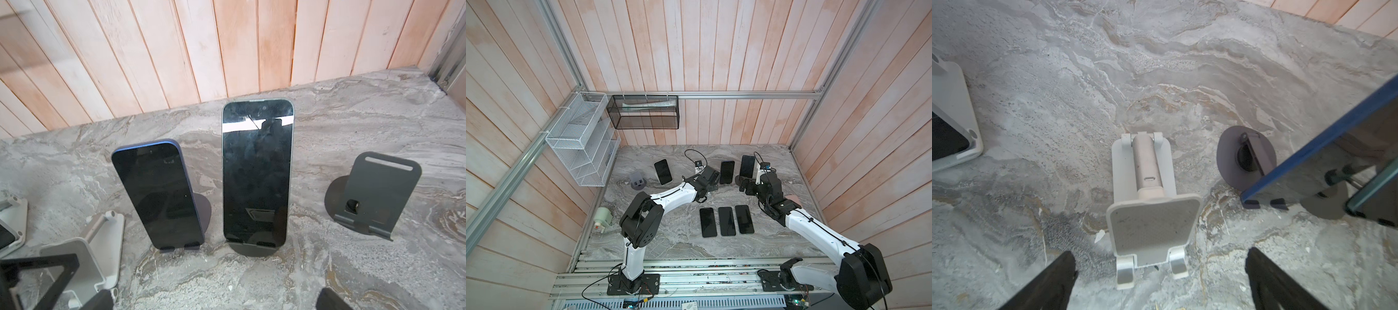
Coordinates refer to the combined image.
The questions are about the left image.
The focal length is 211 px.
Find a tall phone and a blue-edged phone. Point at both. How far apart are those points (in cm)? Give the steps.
Tall phone: pixel (256, 172), depth ~ 22.1 cm
Blue-edged phone: pixel (158, 194), depth ~ 23.6 cm
Offset across the image ~ 10.9 cm
Depth offset = 23.6 - 22.1 = 1.5 cm
Straight-line distance = sqrt(offset across the image**2 + depth offset**2) = sqrt(10.9**2 + 1.5**2) = 11.0 cm
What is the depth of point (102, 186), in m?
0.412
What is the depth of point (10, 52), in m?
0.429
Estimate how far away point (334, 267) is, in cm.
25.3
